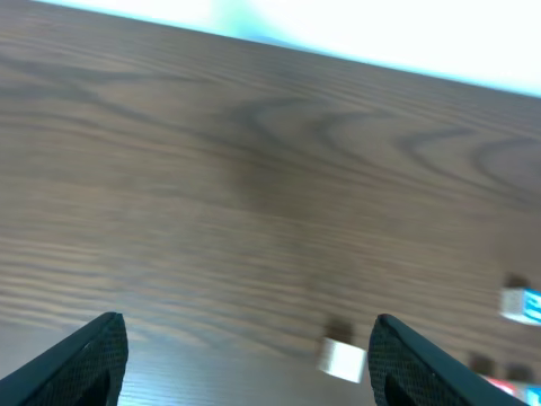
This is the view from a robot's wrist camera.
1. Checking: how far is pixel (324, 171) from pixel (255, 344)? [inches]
approx. 7.9 inches
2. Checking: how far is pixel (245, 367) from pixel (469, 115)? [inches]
approx. 16.1 inches
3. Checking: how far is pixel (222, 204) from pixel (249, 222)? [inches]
approx. 1.4 inches
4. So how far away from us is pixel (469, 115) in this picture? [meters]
approx. 0.482 meters
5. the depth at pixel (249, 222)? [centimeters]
approx. 39.3 centimeters
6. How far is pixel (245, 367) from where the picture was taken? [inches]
approx. 14.1 inches
